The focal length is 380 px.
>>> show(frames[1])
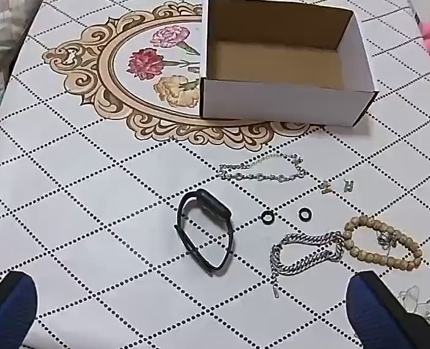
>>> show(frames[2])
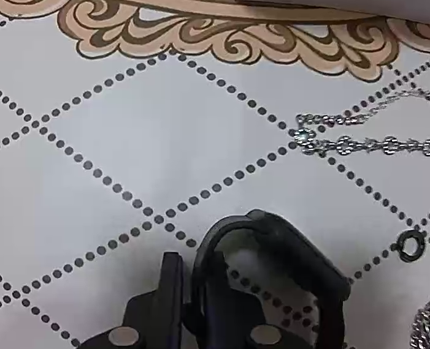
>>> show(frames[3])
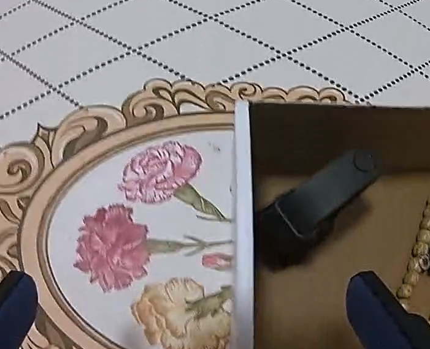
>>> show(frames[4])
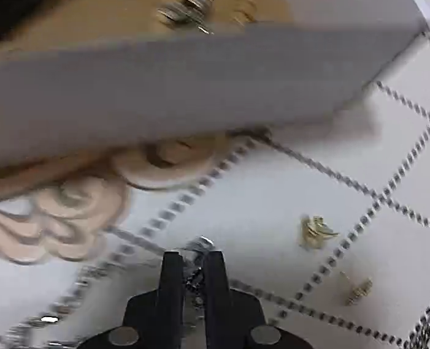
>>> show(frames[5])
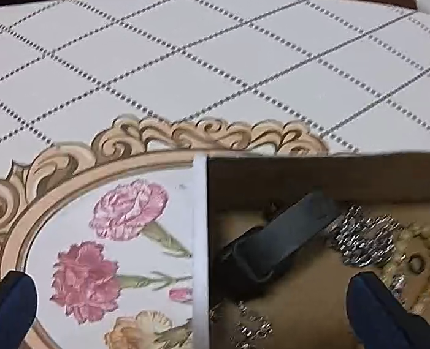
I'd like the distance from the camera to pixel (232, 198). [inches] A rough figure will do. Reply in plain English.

Roughly 8in from the viewpoint.

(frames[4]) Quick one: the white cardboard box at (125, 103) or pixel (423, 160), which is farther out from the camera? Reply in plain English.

Pixel (423, 160).

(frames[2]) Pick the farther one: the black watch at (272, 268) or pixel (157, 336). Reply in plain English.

The black watch at (272, 268) is further.

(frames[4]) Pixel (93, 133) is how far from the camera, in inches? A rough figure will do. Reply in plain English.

Pixel (93, 133) sits about 5in away.

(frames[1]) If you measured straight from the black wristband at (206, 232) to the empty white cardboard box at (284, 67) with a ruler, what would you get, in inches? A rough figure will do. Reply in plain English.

About 8in.

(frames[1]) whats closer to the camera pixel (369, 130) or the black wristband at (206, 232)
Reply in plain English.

The black wristband at (206, 232) is nearer.

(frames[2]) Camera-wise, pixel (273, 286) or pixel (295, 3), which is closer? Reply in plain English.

Pretty sure it's pixel (273, 286).

